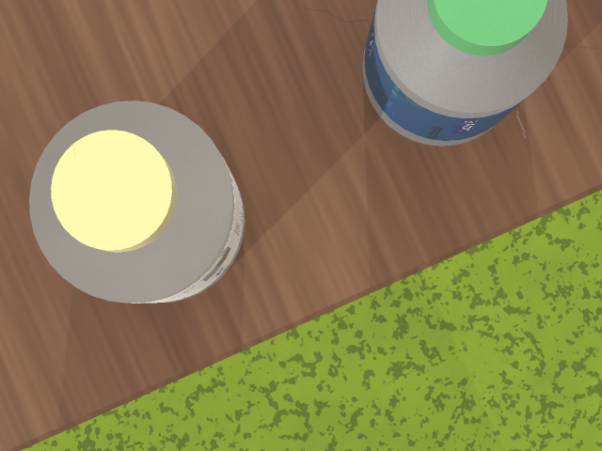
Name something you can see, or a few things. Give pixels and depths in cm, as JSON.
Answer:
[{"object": "bottle", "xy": [135, 205], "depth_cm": 31.6}]

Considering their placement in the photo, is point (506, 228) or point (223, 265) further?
point (506, 228)

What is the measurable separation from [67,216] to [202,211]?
41mm

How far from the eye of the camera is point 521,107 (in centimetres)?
43.9

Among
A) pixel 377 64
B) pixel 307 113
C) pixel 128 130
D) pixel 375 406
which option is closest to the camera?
pixel 128 130

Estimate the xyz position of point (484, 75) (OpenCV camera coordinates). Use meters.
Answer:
(0.050, -0.041, 0.348)

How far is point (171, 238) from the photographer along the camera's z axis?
33.5 cm

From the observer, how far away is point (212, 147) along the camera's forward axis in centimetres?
35.3

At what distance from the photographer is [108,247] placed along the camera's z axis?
0.316 metres

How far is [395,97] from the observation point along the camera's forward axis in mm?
387

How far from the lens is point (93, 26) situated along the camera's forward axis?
44.1cm

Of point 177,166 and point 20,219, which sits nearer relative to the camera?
point 177,166

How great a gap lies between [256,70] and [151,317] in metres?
0.092

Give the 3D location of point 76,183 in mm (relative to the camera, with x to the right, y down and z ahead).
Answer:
(-56, -10, 317)

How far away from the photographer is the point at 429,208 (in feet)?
1.435

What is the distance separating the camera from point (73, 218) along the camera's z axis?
316 mm

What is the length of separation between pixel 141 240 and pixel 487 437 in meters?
0.832

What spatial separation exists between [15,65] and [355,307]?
69.7cm
